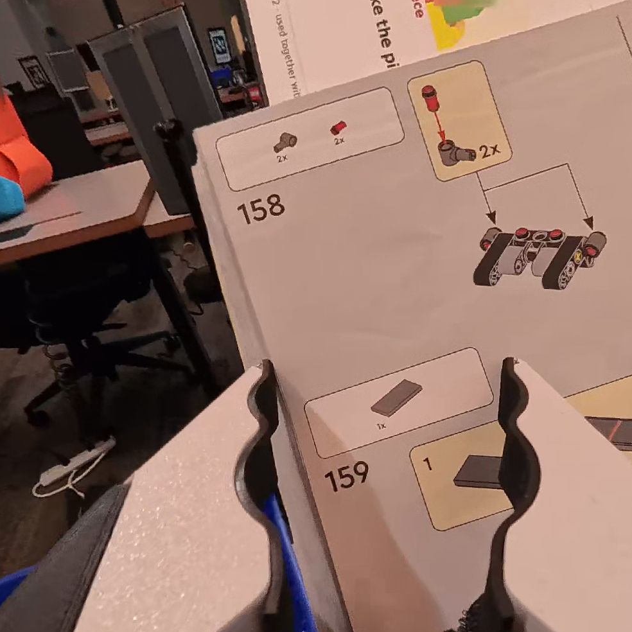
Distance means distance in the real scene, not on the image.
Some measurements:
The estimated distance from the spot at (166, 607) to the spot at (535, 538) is 2.1 inches.
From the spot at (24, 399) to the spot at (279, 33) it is 99.6 inches.
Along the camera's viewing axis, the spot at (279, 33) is 7.9 inches out.
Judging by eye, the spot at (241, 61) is 192.6 inches from the camera.
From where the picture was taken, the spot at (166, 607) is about 2.6 inches away.
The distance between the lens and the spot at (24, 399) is 93.4 inches.
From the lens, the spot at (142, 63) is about 42.5 inches away.
